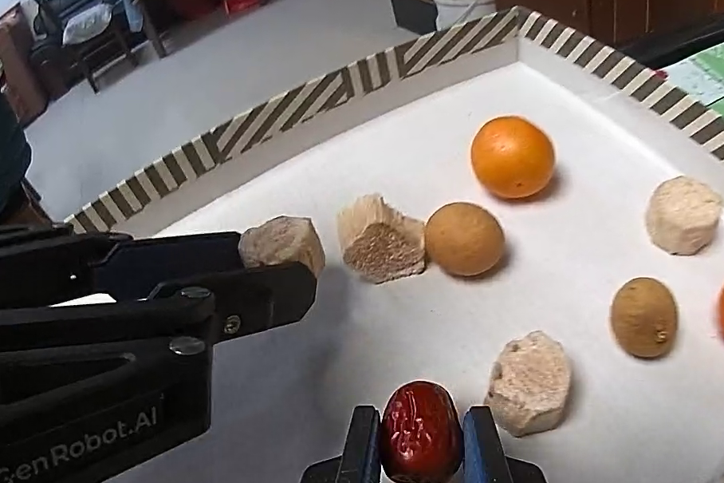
1. If this photo were mirrored side-to-side, on which side of centre would the beige chunk be: right or left?
left
2. Slicing the image top to bottom at a point between the beige chunk and the red date, would the beige chunk be in the left or right half?
right
